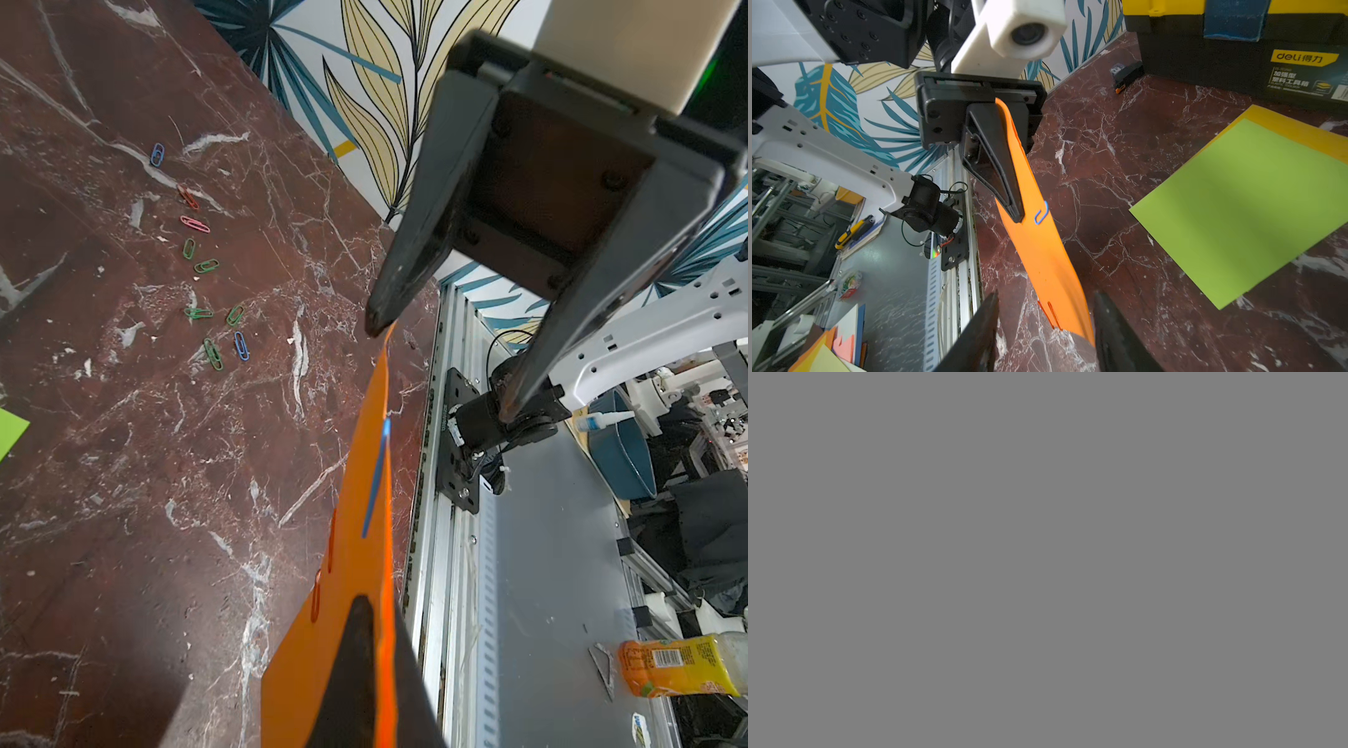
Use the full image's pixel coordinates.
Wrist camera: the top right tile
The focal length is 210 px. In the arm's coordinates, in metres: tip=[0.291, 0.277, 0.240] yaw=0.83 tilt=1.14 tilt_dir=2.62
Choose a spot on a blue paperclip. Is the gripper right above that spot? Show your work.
Blue paperclip: at (1041, 214)
Spot straight below the gripper: (1070, 311)
Gap right in the image ≈ -0.004 m
Gap up in the image ≈ 0.043 m
Image right, in the arm's axes = (cos(yaw), sin(yaw)) = (cos(0.83), sin(0.83)) = (0.675, 0.738)
Image up, in the arm's axes = (-sin(yaw), cos(yaw)) = (-0.738, 0.675)
Move = gap right · image right + gap up · image up = -0.004 · (0.675, 0.738) + 0.043 · (-0.738, 0.675) = (-0.034, 0.026) m
Target = tip + move = (0.291, 0.277) + (-0.034, 0.026) = (0.257, 0.303) m
Length of the move = √((-0.034)² + 0.026²) = 0.043 m
Lined up (within 0.02 m)? 0.043 ≥ 0.02, so no
